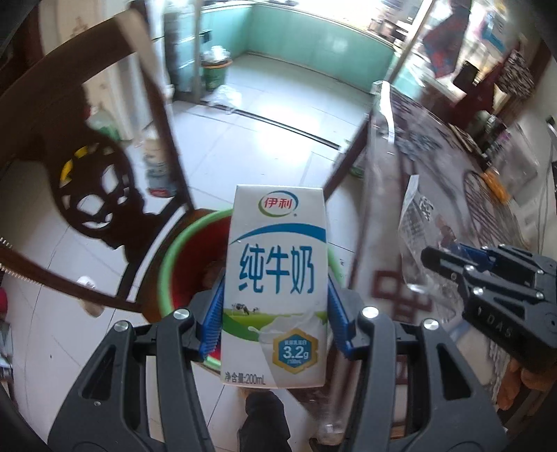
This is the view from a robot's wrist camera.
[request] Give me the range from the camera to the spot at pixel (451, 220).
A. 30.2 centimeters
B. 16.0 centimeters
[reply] A
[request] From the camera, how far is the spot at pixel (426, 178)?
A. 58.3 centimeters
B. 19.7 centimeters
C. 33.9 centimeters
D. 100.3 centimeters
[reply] C
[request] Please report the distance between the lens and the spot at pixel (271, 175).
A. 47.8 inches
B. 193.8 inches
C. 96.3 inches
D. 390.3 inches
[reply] A
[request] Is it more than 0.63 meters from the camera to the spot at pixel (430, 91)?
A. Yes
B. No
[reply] A
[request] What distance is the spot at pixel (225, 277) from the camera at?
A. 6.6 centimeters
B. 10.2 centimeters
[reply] B
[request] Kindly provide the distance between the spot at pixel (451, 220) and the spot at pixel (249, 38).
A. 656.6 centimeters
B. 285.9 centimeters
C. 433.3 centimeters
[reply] B
